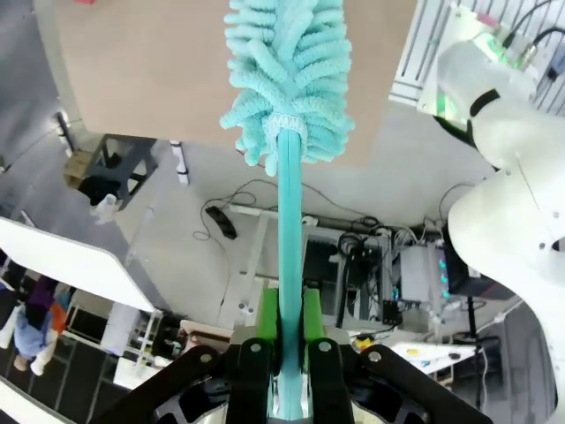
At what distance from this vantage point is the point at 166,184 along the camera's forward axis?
2.119m

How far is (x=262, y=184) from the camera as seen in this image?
6.399 feet

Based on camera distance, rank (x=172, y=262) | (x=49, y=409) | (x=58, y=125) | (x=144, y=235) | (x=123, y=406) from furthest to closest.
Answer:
(x=49, y=409)
(x=172, y=262)
(x=144, y=235)
(x=58, y=125)
(x=123, y=406)

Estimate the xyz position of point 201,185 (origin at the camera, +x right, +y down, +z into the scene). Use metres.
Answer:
(-0.563, -0.211, 2.072)

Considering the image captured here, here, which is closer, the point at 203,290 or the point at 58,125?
the point at 58,125

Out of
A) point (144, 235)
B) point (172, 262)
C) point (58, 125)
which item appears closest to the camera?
point (58, 125)

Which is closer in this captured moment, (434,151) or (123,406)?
(123,406)

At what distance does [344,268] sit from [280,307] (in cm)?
174.6

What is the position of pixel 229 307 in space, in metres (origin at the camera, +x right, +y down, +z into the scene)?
(-0.705, 1.100, 3.781)

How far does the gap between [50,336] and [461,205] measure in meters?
5.179

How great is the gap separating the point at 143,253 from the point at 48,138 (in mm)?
1519

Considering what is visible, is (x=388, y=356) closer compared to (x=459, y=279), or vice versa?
(x=388, y=356)

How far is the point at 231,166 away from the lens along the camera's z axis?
1874 mm

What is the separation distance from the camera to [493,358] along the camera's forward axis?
5.271 feet

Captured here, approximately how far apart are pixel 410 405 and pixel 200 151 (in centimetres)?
188.0

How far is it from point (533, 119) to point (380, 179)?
1.440m

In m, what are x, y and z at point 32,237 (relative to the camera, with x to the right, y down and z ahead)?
(-1.209, 0.092, 1.182)

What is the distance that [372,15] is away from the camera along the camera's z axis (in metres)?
0.364

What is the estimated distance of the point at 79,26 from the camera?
0.405 m

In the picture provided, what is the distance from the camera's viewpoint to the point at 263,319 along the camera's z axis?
4.81 inches

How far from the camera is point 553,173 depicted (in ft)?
0.818

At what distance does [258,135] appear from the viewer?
0.141 meters

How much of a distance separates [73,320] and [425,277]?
704.3cm
